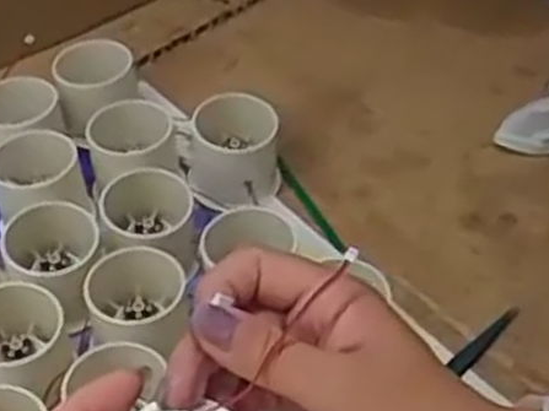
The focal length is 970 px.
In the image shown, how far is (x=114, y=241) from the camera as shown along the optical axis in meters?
0.532

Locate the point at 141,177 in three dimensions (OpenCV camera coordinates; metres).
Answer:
(-0.075, -0.016, 0.549)

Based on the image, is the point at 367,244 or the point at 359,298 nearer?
the point at 359,298

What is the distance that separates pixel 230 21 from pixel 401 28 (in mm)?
130

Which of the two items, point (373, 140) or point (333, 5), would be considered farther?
point (333, 5)

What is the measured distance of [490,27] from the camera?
2.398 ft

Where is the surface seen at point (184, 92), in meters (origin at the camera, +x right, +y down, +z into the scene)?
(-0.063, -0.080, 0.685)

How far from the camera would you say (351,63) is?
27.79 inches

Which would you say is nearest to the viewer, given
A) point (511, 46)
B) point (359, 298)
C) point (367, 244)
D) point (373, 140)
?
point (359, 298)

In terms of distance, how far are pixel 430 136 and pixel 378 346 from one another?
32.5 cm

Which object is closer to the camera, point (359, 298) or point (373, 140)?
point (359, 298)

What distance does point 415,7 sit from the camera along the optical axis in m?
0.755

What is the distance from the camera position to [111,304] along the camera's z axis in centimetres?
52.2

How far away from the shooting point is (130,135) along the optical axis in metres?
0.588

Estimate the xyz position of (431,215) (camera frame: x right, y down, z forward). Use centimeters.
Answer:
(9.5, 0.6, 59.1)

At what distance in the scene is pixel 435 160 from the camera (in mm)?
629

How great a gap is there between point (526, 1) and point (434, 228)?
258mm

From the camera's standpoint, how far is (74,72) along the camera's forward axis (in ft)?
2.027

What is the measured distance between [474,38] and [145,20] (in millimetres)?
247

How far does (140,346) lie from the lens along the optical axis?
1.522ft

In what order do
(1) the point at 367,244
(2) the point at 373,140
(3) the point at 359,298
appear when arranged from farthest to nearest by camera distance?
(2) the point at 373,140 > (1) the point at 367,244 > (3) the point at 359,298

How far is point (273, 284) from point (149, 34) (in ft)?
1.326

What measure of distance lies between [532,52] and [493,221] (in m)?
0.184
